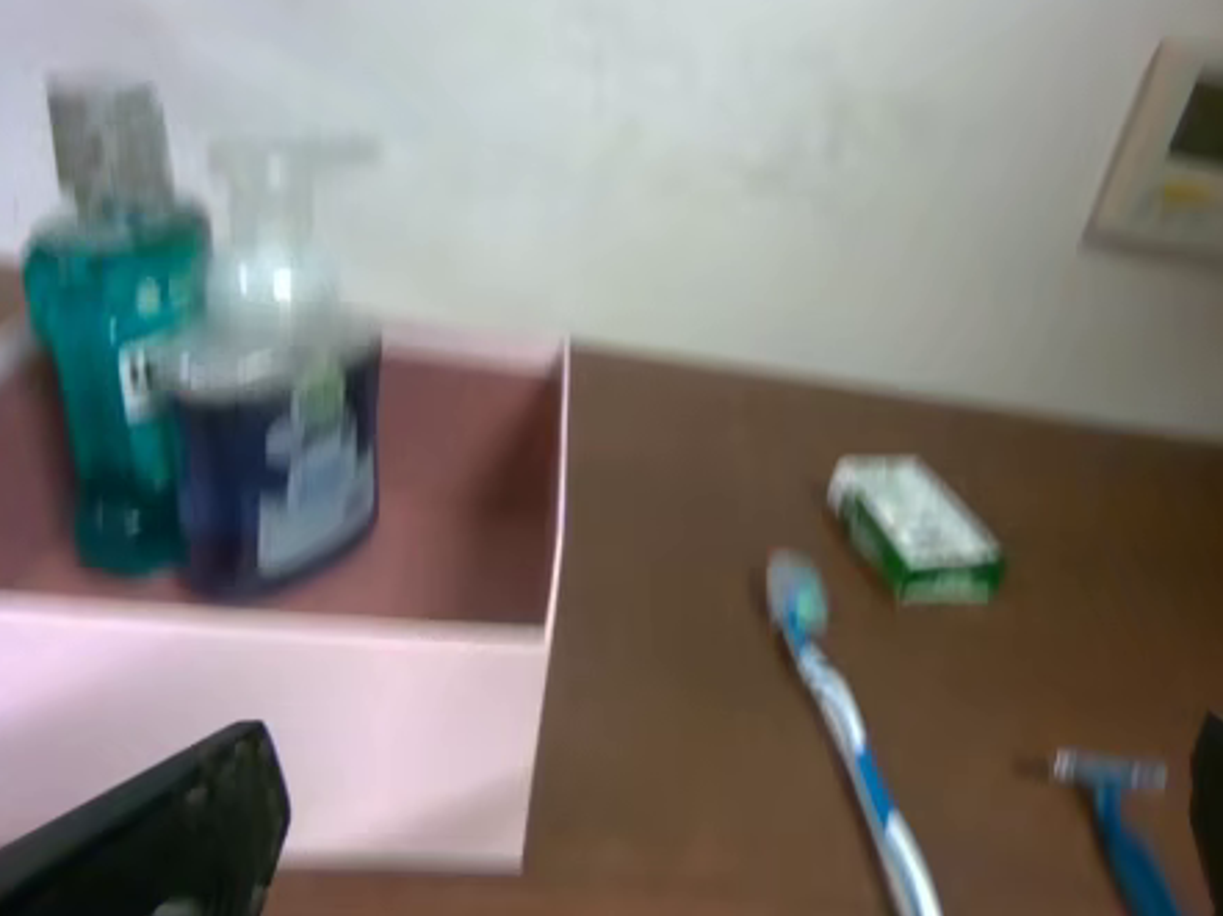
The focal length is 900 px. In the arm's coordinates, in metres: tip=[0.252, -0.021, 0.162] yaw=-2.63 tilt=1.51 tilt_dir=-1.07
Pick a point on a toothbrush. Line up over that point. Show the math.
Toothbrush: pixel (792, 582)
Going straight down, the gripper lands: below the picture
Offset right in the picture ≈ 0.065 m
Offset up in the picture ≈ 0.259 m
Picture right, in the arm's axes = (cos(yaw), sin(yaw)) = (cos(-2.63), sin(-2.63)) = (-0.872, -0.490)
Picture up, in the arm's axes = (-sin(yaw), cos(yaw)) = (0.490, -0.872)
Move = offset right * picture right + offset up * picture up = 0.065 * (-0.872, -0.490) + 0.259 * (0.490, -0.872) = (0.070, -0.258) m
Goal = tip + move = (0.252, -0.021) + (0.070, -0.258) = (0.322, -0.279) m
Distance to move = sqrt(0.070^2 + (-0.258)^2) = 0.267 m
Lined up already (within 0.02 m)? 0.267 >= 0.02, so no
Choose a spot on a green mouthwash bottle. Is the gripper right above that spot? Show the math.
Green mouthwash bottle: pixel (117, 250)
Going straight down, the gripper lands: below the picture
Offset right in the picture ≈ -0.191 m
Offset up in the picture ≈ 0.216 m
Picture right, in the arm's axes = (cos(yaw), sin(yaw)) = (cos(-2.63), sin(-2.63)) = (-0.872, -0.490)
Picture up, in the arm's axes = (-sin(yaw), cos(yaw)) = (0.490, -0.872)
Move = offset right * picture right + offset up * picture up = -0.191 * (-0.872, -0.490) + 0.216 * (0.490, -0.872) = (0.272, -0.095) m
Goal = tip + move = (0.252, -0.021) + (0.272, -0.095) = (0.524, -0.116) m
Distance to move = sqrt(0.272^2 + (-0.095)^2) = 0.288 m
Lined up (within 0.02 m)? 0.288 >= 0.02, so no
